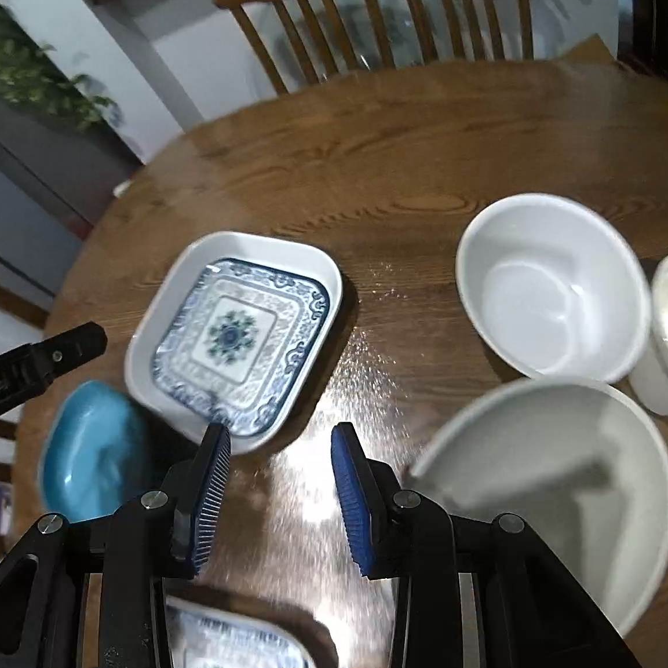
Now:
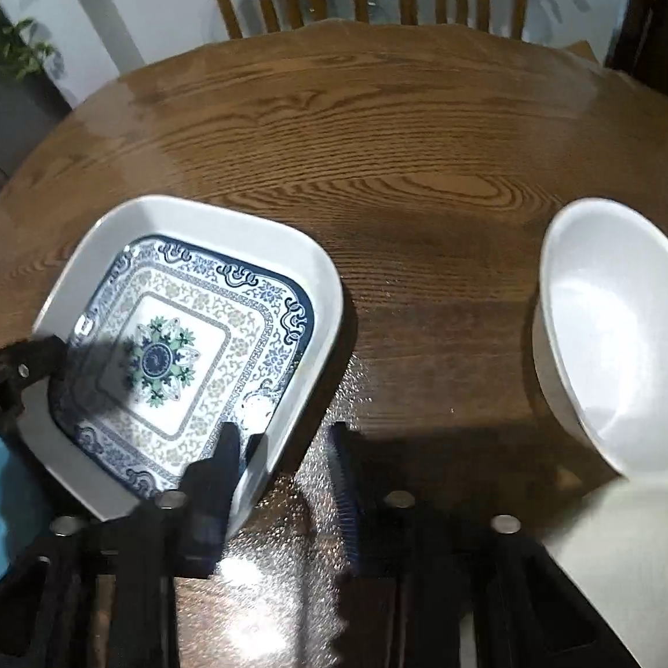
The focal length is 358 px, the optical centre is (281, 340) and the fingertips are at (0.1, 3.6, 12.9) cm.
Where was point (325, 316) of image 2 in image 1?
[334, 301]
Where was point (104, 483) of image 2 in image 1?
[193, 419]
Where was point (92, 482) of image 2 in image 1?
[185, 420]
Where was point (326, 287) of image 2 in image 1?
[335, 283]
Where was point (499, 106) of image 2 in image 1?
[486, 130]
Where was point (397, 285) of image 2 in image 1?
[385, 278]
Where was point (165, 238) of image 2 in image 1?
[234, 260]
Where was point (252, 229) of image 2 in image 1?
[290, 249]
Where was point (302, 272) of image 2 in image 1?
[322, 275]
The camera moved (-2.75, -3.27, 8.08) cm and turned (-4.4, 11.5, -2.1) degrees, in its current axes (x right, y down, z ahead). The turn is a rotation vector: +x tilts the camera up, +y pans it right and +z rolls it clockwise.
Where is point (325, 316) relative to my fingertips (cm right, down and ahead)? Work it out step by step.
Same point in image 1: (334, 301)
Lens distortion: small
Without the rotation = (334, 301) rotated by (4.4, -11.5, 2.1) degrees = (264, 274)
Disparity in x = 264 − 325 = -61 px
Pixels from centre = 264 − 281 = -17 px
Depth = (focal length × move right − pixels from centre × move ahead) ÷ disparity = (358 × (-2.75) − (-17) × 8.08) ÷ (-61) = (-984.5 − (-137.36)) ÷ (-61) = -847.14 ÷ (-61) = 13.9 cm
Right of the camera = (x − centre x) × depth ÷ focal length = (325 − 281) × 13.9 ÷ 358 = 1.7 cm
Down from the camera = (y − centre y) × depth ÷ focal length = (316 − 340) × 13.9 ÷ 358 = -0.9 cm
From the fingertips = (right, down, depth) − fingertips = (1.7, -0.9, 13.9) − (0.1, 3.6, 12.9) = (1.6, -4.5, 1.0) cm
Between the fingers? no
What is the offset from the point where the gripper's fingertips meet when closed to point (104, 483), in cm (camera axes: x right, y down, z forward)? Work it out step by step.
Same point in image 1: (193, 419)
Lens distortion: too large to triangulate
Depth by eye ≈ 13.9 cm
Right of the camera ≈ -8.0 cm
Down from the camera ≈ 6.5 cm
From the fingertips = (right, down, depth) − fingertips = (-8.0, 6.5, 13.9) − (0.1, 3.6, 12.9) = (-8.1, 2.9, 1.0) cm
Between the fingers? no
